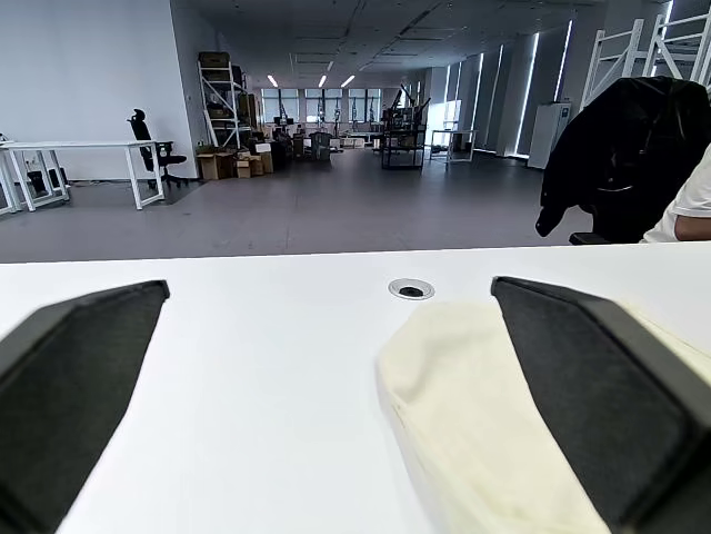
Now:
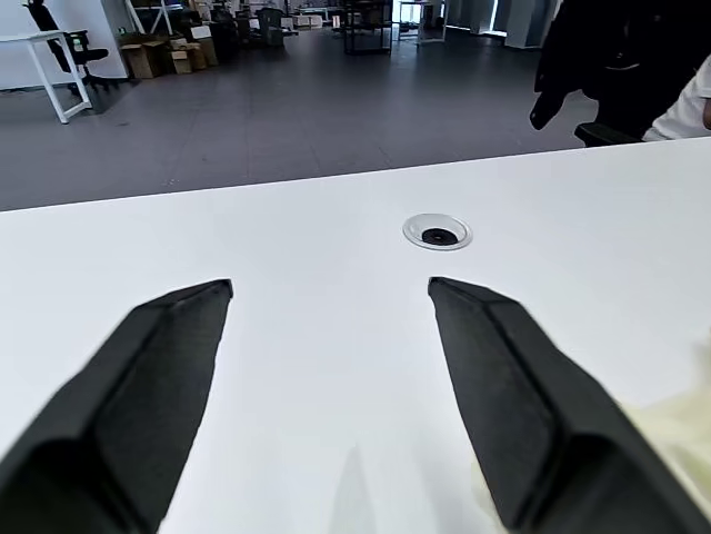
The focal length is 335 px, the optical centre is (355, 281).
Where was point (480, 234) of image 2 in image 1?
[441, 293]
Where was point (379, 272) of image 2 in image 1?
[365, 309]
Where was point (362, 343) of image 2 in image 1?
[344, 342]
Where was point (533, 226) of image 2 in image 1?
[481, 291]
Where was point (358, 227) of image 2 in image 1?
[357, 283]
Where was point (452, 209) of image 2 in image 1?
[426, 277]
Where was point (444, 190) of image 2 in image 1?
[424, 266]
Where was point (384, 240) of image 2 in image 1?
[373, 292]
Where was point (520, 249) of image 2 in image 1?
[466, 303]
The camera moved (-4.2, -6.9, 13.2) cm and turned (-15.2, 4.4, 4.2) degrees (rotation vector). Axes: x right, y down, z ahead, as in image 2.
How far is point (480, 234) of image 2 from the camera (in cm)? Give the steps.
Match in image 1: (441, 293)
Lens distortion: small
With the camera's turn undone = (441, 293) rotated by (15.2, -4.4, -4.2) degrees = (413, 198)
Parallax in x = 413 − 480 = -67 px
Pixels from centre = 413 − 355 = 58 px
Depth = (focal length × move right − pixels from centre × move ahead) ÷ parallax = (335 × (-4.2) − 58 × 13.2) ÷ (-67) = (-1407 − 765.6) ÷ (-67) = -2172.6 ÷ (-67) = 32.4 cm
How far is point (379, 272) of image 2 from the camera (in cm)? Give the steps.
Match in image 1: (365, 309)
Lens distortion: small
With the camera's turn undone = (365, 309) rotated by (15.2, -4.4, -4.2) degrees = (338, 220)
Parallax in y = 220 − 272 = -52 px
Pixels from centre = 220 − 281 = -61 px
Depth = (focal length × move down − pixels from centre × move ahead) ÷ parallax = (335 × (-6.9) − (-61) × 13.2) ÷ (-52) = (-2311.5 − (-805.2)) ÷ (-52) = -1506.3 ÷ (-52) = 29.0 cm
